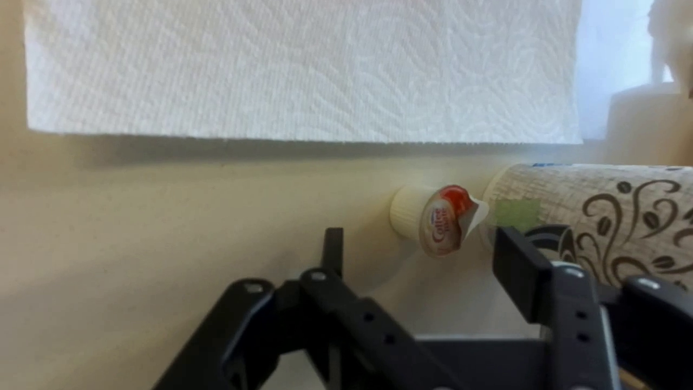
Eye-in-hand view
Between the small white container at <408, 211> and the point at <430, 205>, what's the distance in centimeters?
1.3 cm
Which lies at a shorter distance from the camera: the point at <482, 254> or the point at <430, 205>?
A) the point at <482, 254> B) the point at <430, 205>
B)
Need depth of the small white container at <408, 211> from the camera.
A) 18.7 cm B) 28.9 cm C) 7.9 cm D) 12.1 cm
A)
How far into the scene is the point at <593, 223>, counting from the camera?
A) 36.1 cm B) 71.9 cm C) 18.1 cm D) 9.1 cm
C)
